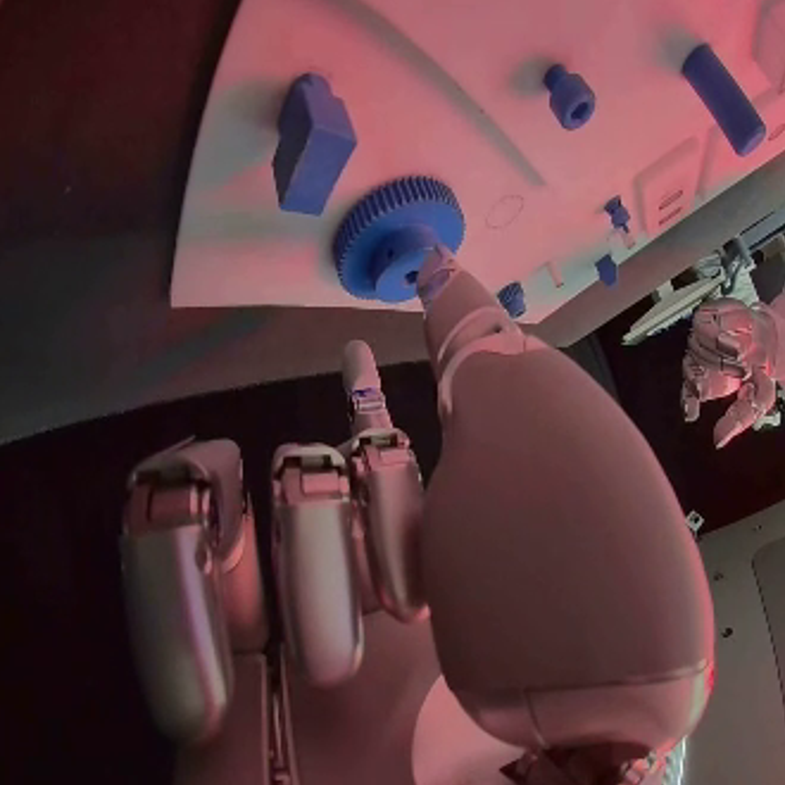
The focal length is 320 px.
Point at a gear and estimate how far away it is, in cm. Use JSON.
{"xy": [398, 236], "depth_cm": 11.9}
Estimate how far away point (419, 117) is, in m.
0.089
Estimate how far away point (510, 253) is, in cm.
20.3
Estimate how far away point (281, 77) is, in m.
0.060
